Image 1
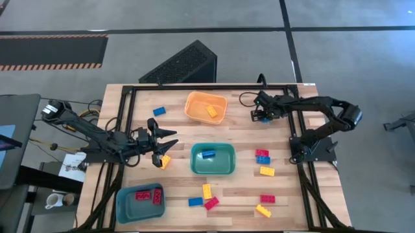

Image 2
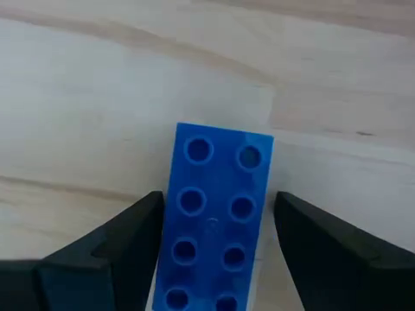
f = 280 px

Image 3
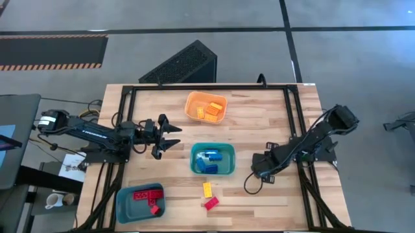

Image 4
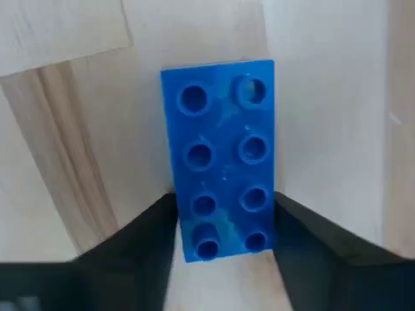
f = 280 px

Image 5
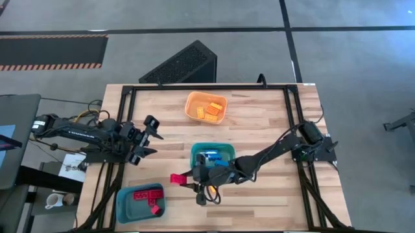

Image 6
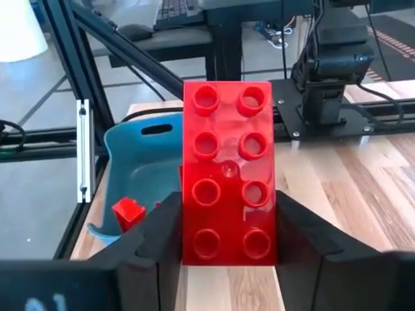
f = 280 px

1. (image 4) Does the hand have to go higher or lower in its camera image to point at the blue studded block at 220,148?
up
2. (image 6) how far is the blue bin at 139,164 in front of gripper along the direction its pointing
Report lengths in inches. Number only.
12.0
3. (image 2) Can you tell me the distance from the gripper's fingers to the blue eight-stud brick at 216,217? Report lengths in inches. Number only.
0.8
